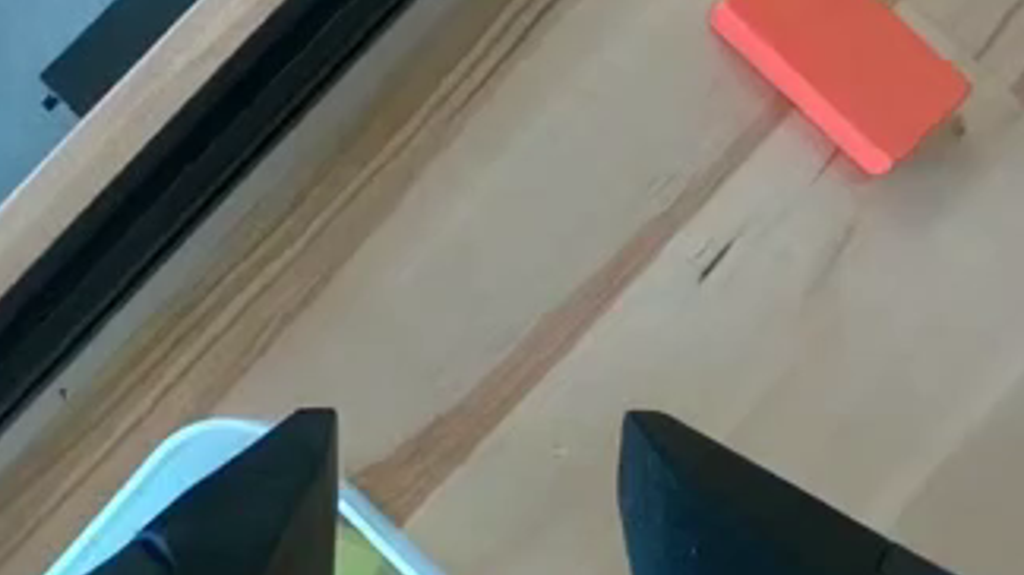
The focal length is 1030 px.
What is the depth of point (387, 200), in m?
0.279
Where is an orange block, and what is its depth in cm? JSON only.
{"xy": [820, 36], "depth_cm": 26.0}
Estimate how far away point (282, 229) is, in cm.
28.0
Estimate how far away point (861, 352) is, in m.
0.266
